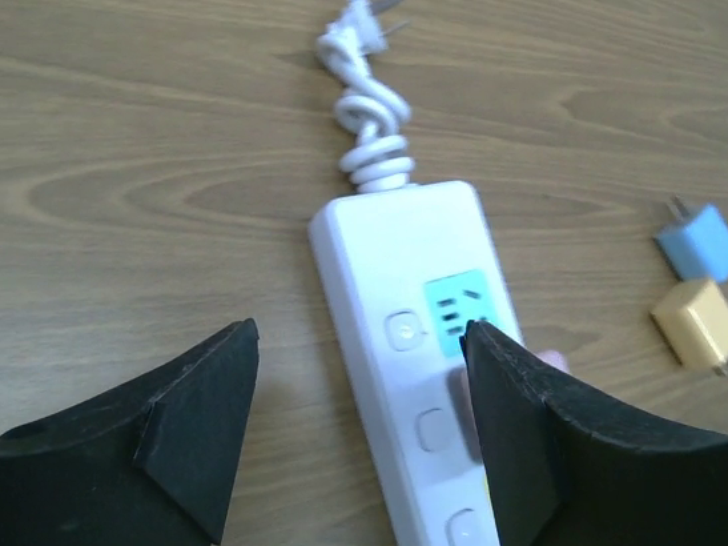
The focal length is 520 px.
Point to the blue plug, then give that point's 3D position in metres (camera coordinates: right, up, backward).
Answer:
(700, 243), at (0.212, 0.019, -0.318)

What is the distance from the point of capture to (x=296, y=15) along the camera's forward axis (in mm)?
266

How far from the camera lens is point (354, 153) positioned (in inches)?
9.24

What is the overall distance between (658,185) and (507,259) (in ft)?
0.510

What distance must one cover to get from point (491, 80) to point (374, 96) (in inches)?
4.30

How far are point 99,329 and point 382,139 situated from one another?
0.140m

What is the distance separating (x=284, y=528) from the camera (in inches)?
8.09

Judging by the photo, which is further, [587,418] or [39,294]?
[39,294]

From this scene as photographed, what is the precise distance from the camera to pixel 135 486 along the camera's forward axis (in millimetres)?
79

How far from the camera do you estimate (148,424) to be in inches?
3.29

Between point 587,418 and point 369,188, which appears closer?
point 587,418

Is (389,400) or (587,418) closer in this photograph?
(587,418)

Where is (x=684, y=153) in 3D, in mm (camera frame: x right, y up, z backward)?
(241, 89, -380)

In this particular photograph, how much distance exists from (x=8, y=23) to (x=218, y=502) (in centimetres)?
20.7

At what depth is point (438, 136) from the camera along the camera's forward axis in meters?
0.285

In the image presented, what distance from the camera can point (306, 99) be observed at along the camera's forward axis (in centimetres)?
25.7

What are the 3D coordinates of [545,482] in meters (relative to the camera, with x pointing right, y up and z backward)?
(0.028, -0.032, -0.079)

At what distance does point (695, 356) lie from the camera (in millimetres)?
308
